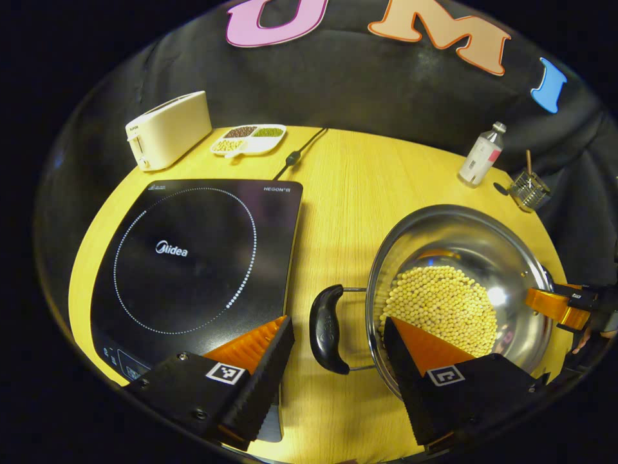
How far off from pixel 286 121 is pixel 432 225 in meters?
0.458

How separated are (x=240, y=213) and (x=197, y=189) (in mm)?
89

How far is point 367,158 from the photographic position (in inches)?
14.87

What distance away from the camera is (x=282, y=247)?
19.6 cm

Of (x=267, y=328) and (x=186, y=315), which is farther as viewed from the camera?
(x=186, y=315)

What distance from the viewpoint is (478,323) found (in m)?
0.157

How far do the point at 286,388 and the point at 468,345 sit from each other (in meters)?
0.204

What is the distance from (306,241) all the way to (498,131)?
431 mm

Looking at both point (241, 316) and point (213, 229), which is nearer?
point (241, 316)

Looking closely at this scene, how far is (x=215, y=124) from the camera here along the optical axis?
1.556 ft

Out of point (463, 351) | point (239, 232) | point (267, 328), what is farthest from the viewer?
point (239, 232)

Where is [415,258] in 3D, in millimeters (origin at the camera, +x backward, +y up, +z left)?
(-207, -34, -118)

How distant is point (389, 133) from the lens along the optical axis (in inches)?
17.42

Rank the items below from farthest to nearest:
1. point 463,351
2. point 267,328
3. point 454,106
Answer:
point 454,106 → point 267,328 → point 463,351

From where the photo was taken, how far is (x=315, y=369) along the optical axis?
15.8 centimetres

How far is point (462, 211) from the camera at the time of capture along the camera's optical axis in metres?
0.182

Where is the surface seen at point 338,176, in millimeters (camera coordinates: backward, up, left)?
(-337, 107, -48)

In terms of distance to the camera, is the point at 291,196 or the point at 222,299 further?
the point at 291,196

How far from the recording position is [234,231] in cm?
20.4

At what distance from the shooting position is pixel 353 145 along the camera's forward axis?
1.352 ft

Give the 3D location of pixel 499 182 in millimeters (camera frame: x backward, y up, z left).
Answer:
(-369, 163, -513)

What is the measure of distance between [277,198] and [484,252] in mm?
271

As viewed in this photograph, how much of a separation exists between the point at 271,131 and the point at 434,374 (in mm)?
524
